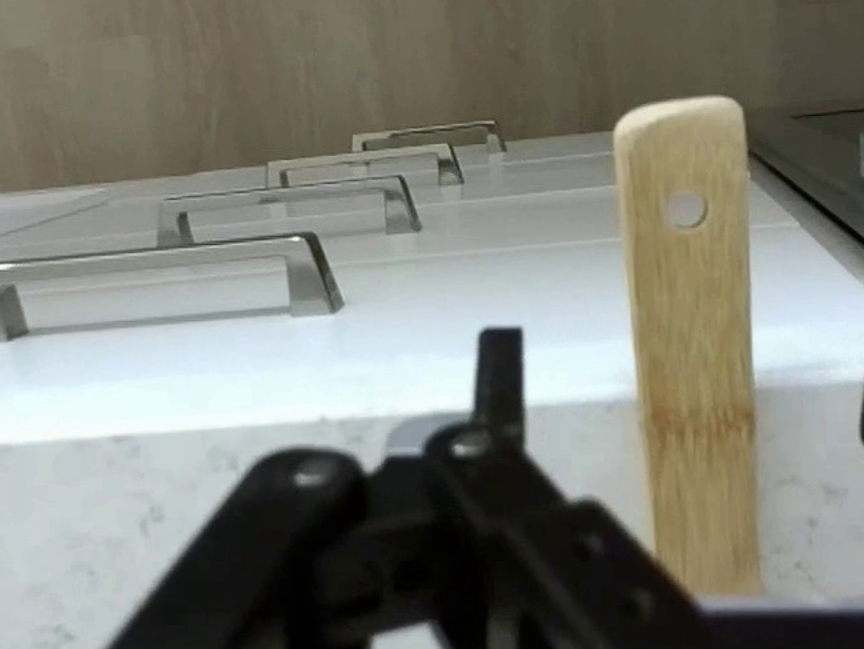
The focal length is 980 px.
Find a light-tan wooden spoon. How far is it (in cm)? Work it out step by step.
Position in the image: (695, 327)
Edges: (633, 354), (752, 344)
Span in pixels = sqrt((752 - 633)^2 + (354 - 344)^2) = 119 px
Actual span ≈ 2.4 cm
Depth = focal length * actual span / span in pixels = 980 * 2.4 / 119 = 19.8 cm
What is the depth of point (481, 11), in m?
1.135
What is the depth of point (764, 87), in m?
1.121
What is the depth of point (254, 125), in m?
1.190
